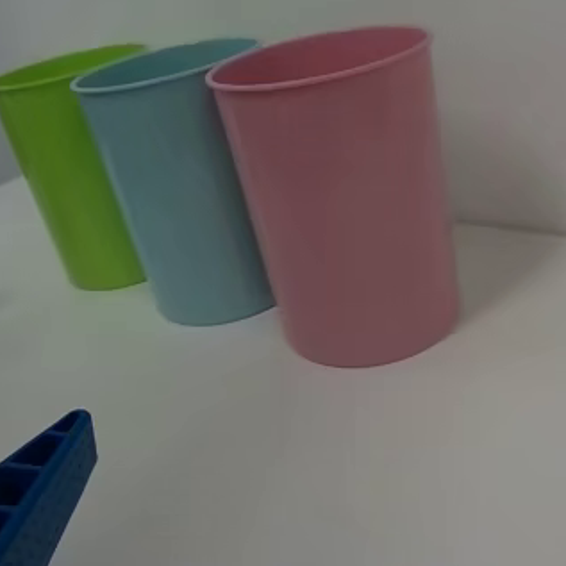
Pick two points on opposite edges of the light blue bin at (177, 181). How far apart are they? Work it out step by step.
Actual size ≈ 25.2 cm
Edge pixels: (164, 49), (181, 323)
Apparent size = √((181 - 164)² + (323 - 49)²) = 275 px
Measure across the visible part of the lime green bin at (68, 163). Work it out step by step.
Actual size ≈ 23.2 cm
Edge pixels: (66, 54), (66, 274)
Apparent size = 274 - 54 = 220 px
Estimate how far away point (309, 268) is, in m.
0.485
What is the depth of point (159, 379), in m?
0.556
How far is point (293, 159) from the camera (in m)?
0.442
